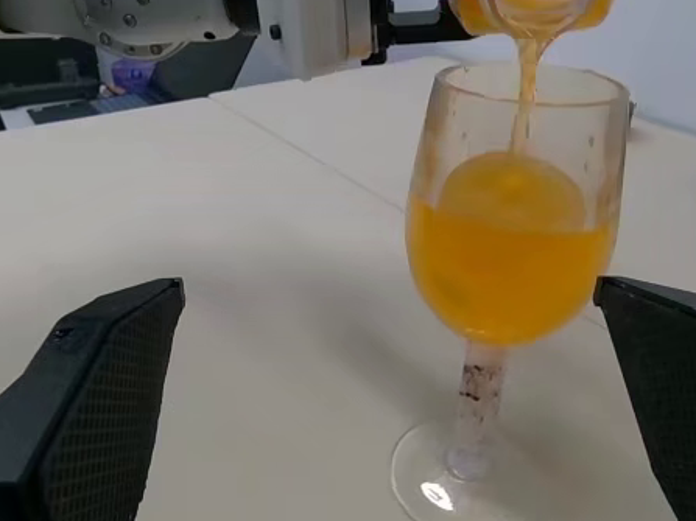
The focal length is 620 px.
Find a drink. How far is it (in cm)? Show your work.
Pixel: (508, 254)
Endpoints: (426, 297), (585, 199)
Size in the image = sqrt((585 - 426)**2 + (297 - 199)**2) = 187 px
True size ~ 5.9 cm
Depth = focal length * true size / size in the image = 620 * 5.9 / 187 = 19.6 cm
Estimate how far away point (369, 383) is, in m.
0.317
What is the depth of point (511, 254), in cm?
18.0
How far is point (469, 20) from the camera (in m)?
0.178
